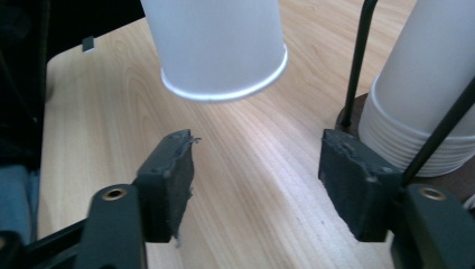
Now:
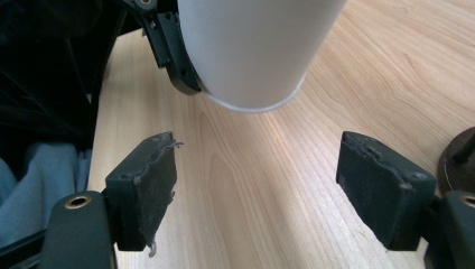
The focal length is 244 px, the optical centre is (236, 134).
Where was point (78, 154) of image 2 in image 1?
[30, 173]
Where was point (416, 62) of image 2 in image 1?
[320, 51]
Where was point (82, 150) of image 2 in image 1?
[33, 170]
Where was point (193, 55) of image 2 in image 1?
moved
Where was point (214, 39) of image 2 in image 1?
moved
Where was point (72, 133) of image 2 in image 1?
[19, 154]
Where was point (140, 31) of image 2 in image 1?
[80, 47]
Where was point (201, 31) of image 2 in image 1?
moved
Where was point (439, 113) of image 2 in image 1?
[336, 90]
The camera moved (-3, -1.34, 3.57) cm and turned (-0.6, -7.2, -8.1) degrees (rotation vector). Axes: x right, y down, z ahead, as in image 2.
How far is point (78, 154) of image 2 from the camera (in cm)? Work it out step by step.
Same point in image 1: (30, 173)
Lens distortion: small
With the camera's turn undone = (30, 173) rotated by (0.6, 7.2, 8.1) degrees = (75, 142)
Disparity in y = 142 - 154 = -12 px
Pixels from centre = 142 - 134 = 8 px
Depth = (focal length * move down - pixels from centre * move ahead) / disparity = (244 * (-1.34) - 8 * 3.57) / (-12) = (-326.96 - 28.56) / (-12) = -355.52 / (-12) = 29.6 cm
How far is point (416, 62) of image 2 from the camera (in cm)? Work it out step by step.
Same point in image 1: (320, 51)
Lens distortion: small
With the camera's turn undone = (320, 51) rotated by (0.6, 7.2, 8.1) degrees = (368, 59)
Disparity in x = 368 - 416 = -48 px
Pixels from centre = 368 - 236 = 132 px
Depth = (focal length * move right - pixels from centre * move ahead) / disparity = (244 * (-3) - 132 * 3.57) / (-48) = (-732 - 471.24) / (-48) = -1203.24 / (-48) = 25.1 cm
